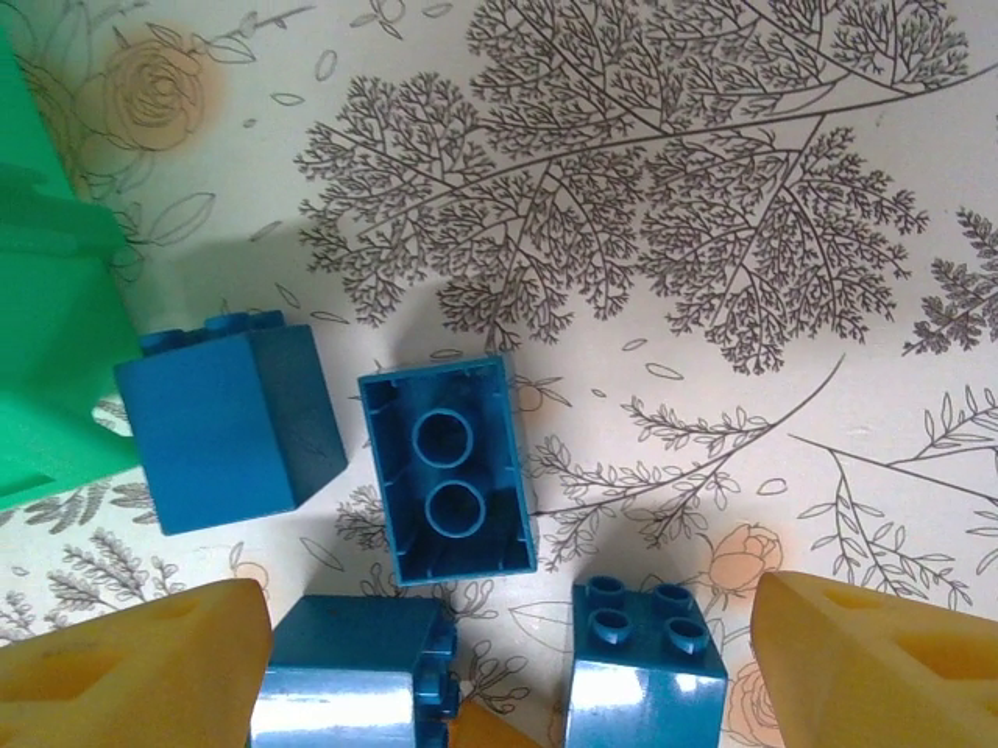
Measured from the fingertips, the blue block seen at 226,398 is 7 cm away.
In the gripper frame, the vertical correction needed to align with the blue lego seen at 649,677 is 4 cm down.
From the hand's current position, the blue lego seen at 649,677 is to the right.
